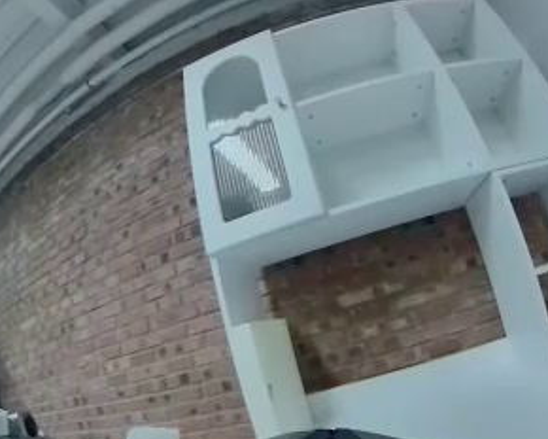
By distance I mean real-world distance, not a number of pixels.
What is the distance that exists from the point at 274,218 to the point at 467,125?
1.696 feet

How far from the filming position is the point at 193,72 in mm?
906

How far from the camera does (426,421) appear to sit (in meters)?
0.557

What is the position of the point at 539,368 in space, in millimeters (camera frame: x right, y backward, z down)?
(603, -414, 319)

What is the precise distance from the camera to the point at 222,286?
67.5cm

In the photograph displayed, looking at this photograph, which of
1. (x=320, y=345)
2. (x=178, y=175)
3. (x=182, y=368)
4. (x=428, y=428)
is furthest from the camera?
(x=178, y=175)

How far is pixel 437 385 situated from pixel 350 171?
2.269 ft

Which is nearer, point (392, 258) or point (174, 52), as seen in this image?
point (392, 258)

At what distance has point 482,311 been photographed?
26.73 inches

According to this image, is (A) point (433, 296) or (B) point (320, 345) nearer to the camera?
(A) point (433, 296)

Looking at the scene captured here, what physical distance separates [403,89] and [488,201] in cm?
38.3

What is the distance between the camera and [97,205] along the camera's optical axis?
4.397 ft

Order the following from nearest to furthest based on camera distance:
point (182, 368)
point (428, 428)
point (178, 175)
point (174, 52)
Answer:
point (428, 428) → point (182, 368) → point (178, 175) → point (174, 52)

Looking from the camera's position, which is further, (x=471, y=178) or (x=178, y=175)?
(x=178, y=175)

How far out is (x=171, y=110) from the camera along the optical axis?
1343mm

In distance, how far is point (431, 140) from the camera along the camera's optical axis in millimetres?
822

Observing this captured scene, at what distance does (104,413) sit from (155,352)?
1.444 ft

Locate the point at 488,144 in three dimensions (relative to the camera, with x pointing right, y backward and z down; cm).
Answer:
(66.9, -77.2, -27.9)

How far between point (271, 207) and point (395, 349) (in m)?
0.555

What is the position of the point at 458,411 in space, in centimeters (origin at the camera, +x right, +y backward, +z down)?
(46.7, -52.8, 49.2)

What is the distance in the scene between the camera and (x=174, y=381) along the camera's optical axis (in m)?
0.959

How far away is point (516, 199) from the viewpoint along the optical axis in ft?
2.391

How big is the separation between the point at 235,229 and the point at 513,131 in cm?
90.0
